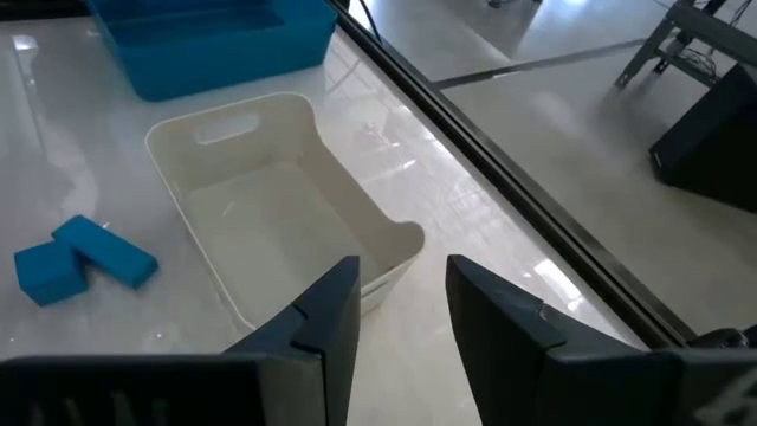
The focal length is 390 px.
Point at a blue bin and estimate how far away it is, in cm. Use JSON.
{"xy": [191, 46], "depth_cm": 38.1}
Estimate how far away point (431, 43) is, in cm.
235.8
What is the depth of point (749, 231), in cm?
182.5
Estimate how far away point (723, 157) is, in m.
1.754
